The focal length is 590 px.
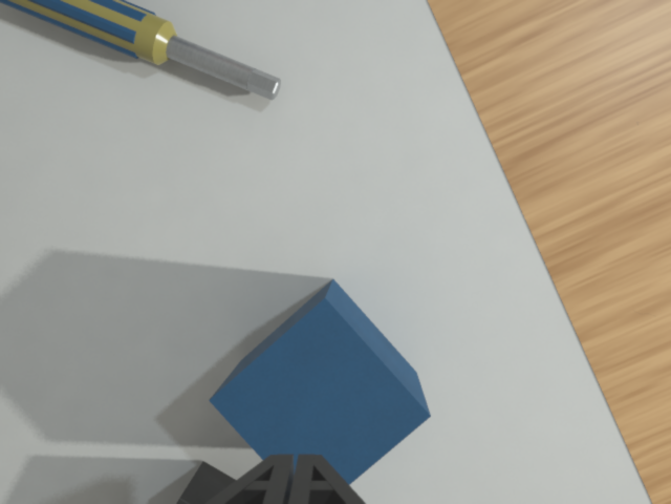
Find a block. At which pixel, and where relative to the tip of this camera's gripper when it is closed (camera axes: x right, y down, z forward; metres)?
(324,389), offset (0.004, -0.004, 0.063)

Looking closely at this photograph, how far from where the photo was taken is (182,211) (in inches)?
8.77

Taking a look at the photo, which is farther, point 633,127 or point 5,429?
point 5,429

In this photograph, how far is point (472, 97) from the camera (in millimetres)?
214

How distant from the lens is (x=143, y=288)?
0.23m

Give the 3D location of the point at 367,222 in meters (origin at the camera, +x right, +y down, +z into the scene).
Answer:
(0.012, -0.011, 0.220)

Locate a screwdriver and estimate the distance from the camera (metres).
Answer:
[144,38], 0.203 metres

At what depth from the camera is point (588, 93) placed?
212 millimetres

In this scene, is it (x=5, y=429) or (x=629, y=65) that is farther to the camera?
(x=5, y=429)

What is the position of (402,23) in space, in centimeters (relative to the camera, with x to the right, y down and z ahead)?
(2.4, -8.3, 21.4)

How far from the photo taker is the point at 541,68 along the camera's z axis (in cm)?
21.2

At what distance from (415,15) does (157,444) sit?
0.621ft

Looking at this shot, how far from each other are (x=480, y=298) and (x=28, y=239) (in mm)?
174

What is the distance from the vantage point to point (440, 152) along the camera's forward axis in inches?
8.53

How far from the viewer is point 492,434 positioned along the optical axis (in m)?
0.22

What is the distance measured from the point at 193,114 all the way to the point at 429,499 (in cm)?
17.1

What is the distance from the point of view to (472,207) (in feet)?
0.71

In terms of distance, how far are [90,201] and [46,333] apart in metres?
0.06
